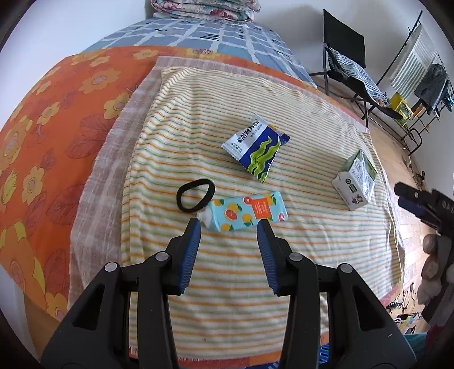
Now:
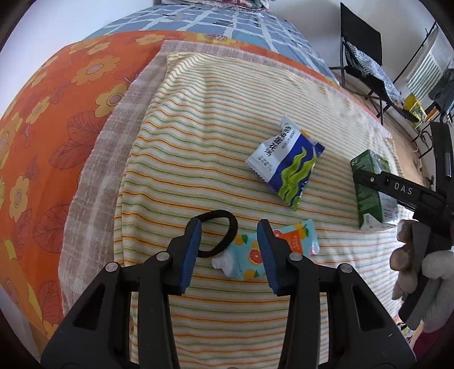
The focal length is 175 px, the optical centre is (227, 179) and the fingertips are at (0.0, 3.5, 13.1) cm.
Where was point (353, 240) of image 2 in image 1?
[323, 212]
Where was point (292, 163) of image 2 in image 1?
[259, 148]
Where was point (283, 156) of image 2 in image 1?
[252, 143]
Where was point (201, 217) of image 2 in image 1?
[189, 185]
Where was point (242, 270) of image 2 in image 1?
[219, 223]
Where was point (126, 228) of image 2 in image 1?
[133, 193]
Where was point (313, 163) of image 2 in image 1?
[277, 148]
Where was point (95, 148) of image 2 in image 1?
[106, 141]
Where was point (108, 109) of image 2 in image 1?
[115, 113]
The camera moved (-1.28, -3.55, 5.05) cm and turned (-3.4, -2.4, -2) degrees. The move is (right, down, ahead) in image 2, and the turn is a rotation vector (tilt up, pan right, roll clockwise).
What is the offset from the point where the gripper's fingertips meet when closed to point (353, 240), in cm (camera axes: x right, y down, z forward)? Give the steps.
In image 1: (323, 212)
Lens distortion: too large to triangulate
Estimated depth ≈ 16.5 cm
Right of the camera ≈ 15.4 cm
Down from the camera ≈ 7.5 cm
Offset = (right, down, depth) − fingertips = (15.4, 7.5, 16.5) − (0.0, 3.5, 13.1) = (15.4, 4.0, 3.4) cm
Between the fingers? no
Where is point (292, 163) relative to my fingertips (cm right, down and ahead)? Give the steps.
In image 1: (259, 148)
Lens distortion: small
With the camera's turn undone = (259, 148) rotated by (3.4, 2.4, 2) degrees = (268, 138)
Shift in y = 138 − 163 = -25 px
Pixels from centre = 138 − 179 = -41 px
Depth = (focal length × move down − pixels from centre × move ahead) / shift = (175 × (-3.55) − (-41) × 5.05) / (-25) = (-621.25 − (-207.05)) / (-25) = -414.2 / (-25) = 16.6 cm
Right of the camera ≈ 6.5 cm
Down from the camera ≈ -1.6 cm
Offset = (right, down, depth) − fingertips = (6.5, -1.6, 16.6) − (0.0, 3.5, 13.1) = (6.5, -5.1, 3.5) cm
Between the fingers? no
